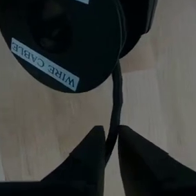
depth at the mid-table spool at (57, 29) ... 9.4cm
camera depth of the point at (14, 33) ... 10.5cm
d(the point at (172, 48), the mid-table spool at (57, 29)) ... 12.3cm
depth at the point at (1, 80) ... 16.3cm
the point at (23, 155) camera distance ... 16.8cm
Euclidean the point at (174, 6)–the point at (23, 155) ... 16.9cm
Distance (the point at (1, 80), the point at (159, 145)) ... 13.5cm
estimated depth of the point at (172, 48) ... 18.7cm
